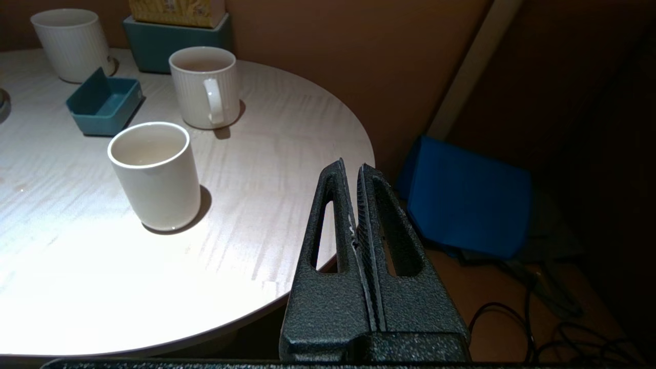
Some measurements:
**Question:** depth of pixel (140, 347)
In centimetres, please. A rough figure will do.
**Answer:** 28 centimetres

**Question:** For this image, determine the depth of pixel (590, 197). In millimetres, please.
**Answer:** 729 millimetres

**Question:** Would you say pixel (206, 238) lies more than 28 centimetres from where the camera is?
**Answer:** yes

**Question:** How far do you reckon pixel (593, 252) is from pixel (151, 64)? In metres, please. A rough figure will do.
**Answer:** 1.01 metres

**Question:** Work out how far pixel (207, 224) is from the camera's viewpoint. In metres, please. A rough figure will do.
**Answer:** 0.38 metres

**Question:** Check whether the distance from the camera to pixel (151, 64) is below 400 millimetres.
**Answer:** no

